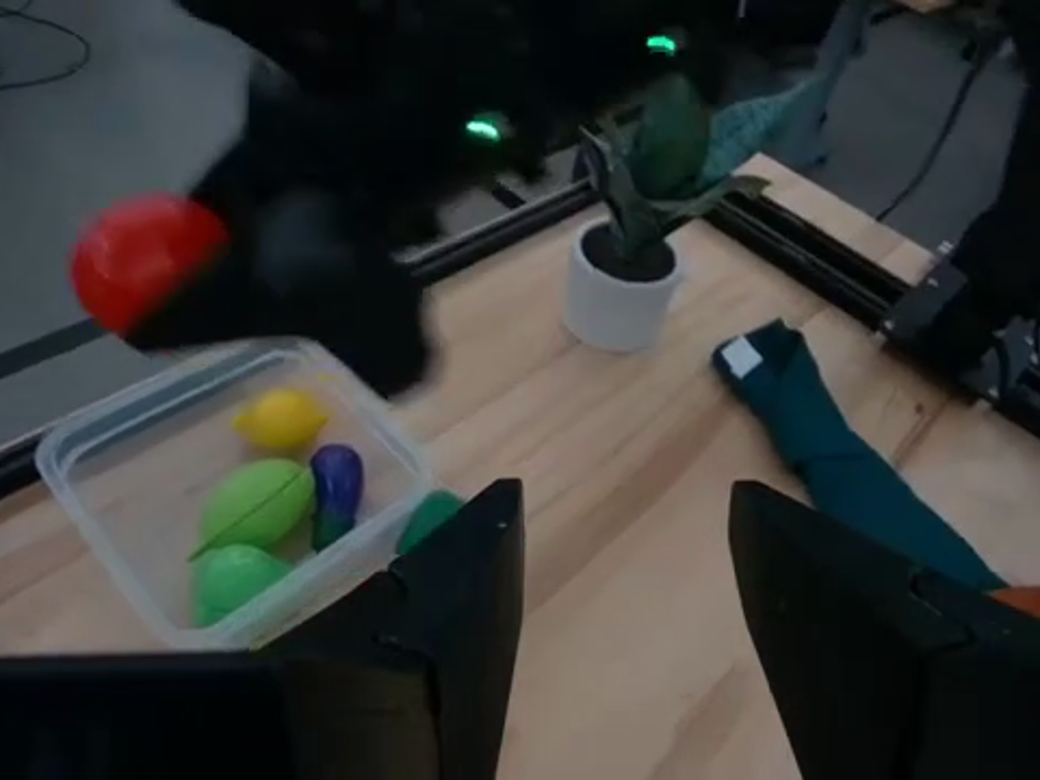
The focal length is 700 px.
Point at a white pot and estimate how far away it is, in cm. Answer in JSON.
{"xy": [616, 310], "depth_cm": 58.0}
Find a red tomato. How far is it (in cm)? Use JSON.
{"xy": [159, 235], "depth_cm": 23.9}
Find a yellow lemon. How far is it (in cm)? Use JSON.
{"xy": [280, 421], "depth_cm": 46.4}
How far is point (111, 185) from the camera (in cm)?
196.3
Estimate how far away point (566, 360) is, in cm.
59.9
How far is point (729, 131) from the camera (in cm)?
50.8
